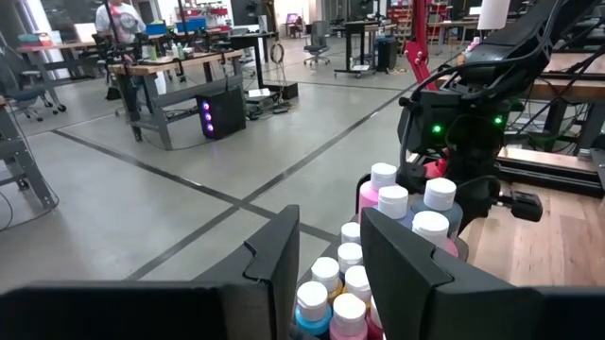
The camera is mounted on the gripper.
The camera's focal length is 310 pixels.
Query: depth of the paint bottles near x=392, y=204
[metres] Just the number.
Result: 0.29
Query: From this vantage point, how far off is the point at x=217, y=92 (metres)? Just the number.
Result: 3.46
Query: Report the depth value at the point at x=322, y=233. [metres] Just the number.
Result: 1.87
